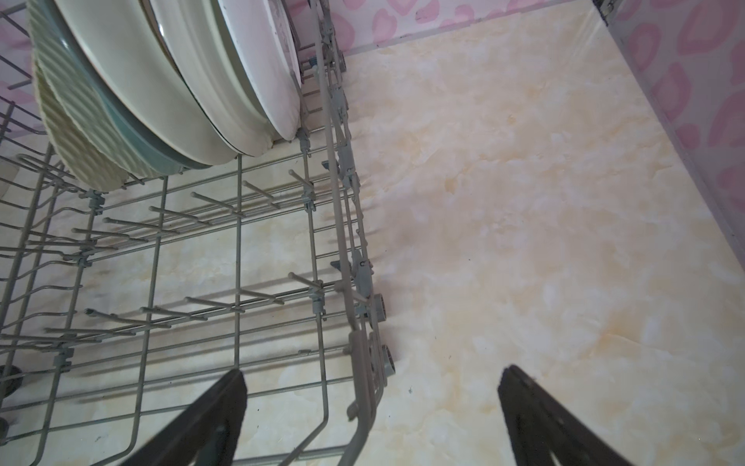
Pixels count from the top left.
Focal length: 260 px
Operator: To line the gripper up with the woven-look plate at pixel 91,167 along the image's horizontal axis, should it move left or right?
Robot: left
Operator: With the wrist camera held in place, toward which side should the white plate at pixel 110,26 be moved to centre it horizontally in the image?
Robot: right
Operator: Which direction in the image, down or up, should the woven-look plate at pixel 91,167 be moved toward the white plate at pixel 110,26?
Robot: up
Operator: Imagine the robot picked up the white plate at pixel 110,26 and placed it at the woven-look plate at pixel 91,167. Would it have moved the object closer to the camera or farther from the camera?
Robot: farther
